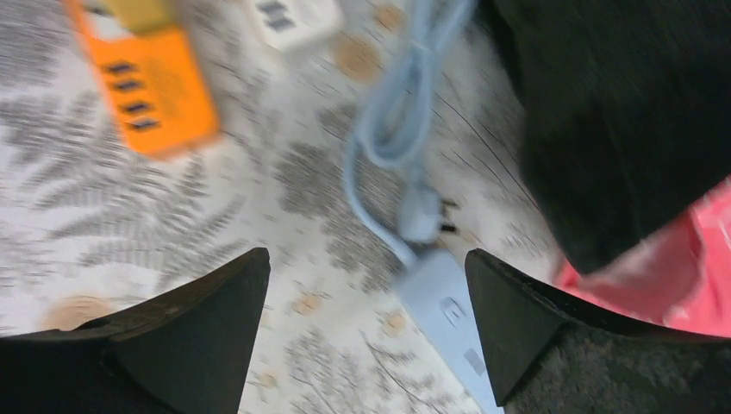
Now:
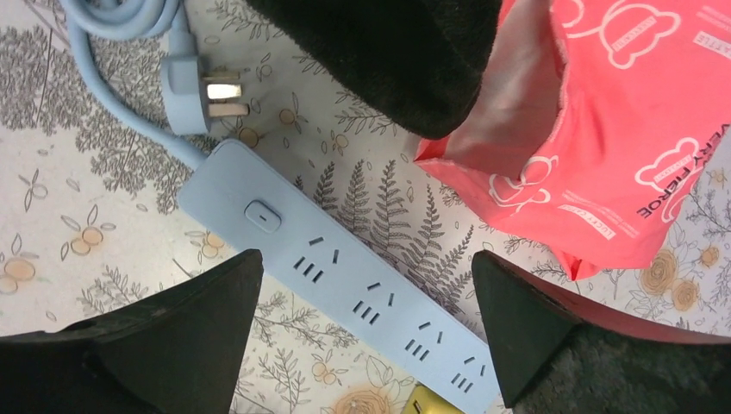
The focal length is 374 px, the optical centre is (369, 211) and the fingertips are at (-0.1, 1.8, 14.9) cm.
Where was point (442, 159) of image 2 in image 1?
[581, 288]
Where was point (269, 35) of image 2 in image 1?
[471, 179]
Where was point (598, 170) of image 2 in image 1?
[715, 328]
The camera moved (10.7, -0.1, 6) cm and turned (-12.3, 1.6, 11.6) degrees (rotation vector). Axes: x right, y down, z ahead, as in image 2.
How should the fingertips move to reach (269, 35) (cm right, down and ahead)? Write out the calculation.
In image 1: (471, 179)
Lens distortion: small
Without the rotation = (471, 179) rotated by (12.3, -1.6, -11.6) degrees = (447, 76)
Disparity in x = 447 - 269 = 178 px
Pixels from centre = 447 - 369 = 78 px
Depth = (focal length · move right - pixels from centre · move ahead) / disparity = (374 · 10.7 - 78 · 6) / 178 = (4001.8 - 468) / 178 = 3533.8 / 178 = 19.9 cm
Right of the camera = (x - centre x) · depth / focal length = (269 - 369) · 19.9 / 374 = -5.3 cm
Down from the camera = (y - centre y) · depth / focal length = (35 - 211) · 19.9 / 374 = -9.4 cm
Offset = (right, down, depth) - fingertips = (-5.3, -9.4, 19.9) - (-0.1, 1.8, 14.9) = (-5.2, -11.2, 5.0) cm
Would closing now pinch that exact spot? no
